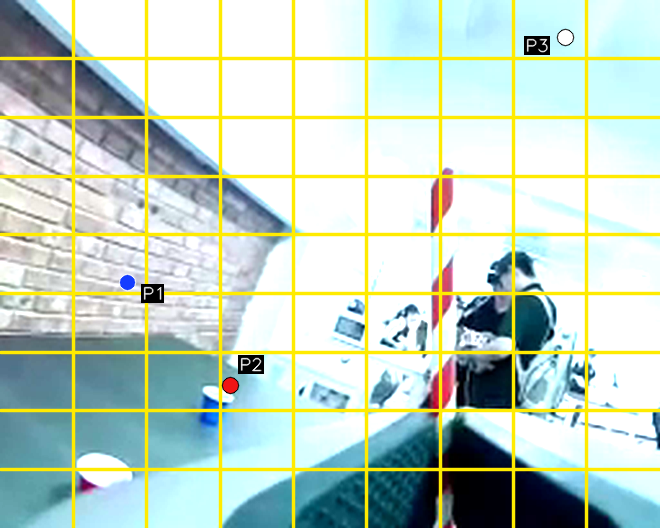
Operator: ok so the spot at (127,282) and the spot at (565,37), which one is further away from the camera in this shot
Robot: The spot at (565,37)
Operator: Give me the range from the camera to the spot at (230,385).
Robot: 1.43m
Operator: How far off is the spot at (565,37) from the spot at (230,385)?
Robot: 2.92m
